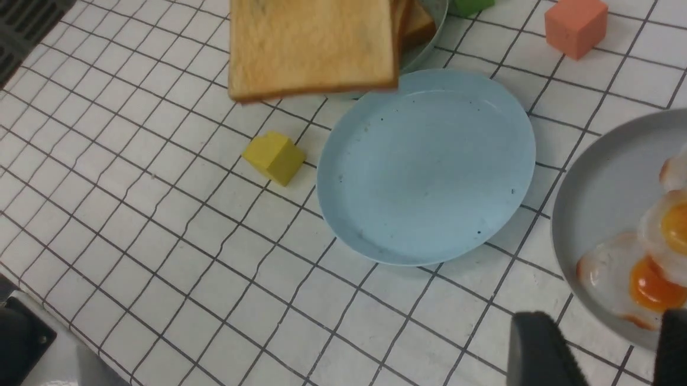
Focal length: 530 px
1. If you crop this photo from the bottom edge upward, is the yellow block at x=272, y=152 the last of the two to be cut away, compared with the toast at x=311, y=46?
no
2. Which of the yellow block at x=272, y=152 or the toast would a wiper moving upward from the image's bottom border reach sooner?
the yellow block
